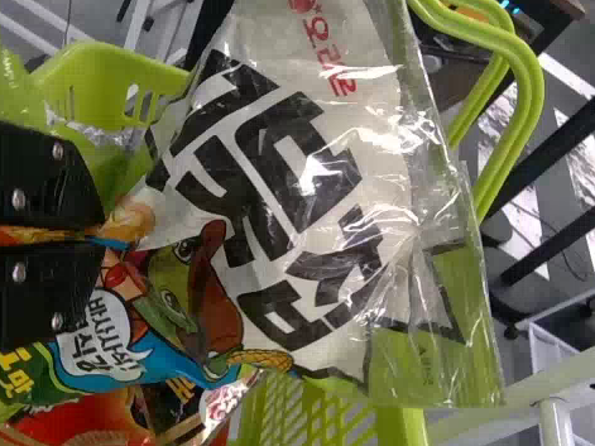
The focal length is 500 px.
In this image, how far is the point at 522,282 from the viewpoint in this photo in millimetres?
2105

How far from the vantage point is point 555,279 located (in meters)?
2.25

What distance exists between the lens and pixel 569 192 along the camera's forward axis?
2902mm

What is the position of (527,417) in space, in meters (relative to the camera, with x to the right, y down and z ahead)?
(0.115, 0.098, 0.253)

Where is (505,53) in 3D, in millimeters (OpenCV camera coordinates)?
(75, -61, 183)

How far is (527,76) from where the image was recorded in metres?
0.19

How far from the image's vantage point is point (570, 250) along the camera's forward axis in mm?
2520

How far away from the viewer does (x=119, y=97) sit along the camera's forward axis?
0.42 m

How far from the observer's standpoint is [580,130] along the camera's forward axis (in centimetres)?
173.3

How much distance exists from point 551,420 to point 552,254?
184.8 cm

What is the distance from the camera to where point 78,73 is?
389mm

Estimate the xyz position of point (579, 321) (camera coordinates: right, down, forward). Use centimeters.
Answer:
(116.8, 41.1, 210.7)

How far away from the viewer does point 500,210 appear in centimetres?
235.3
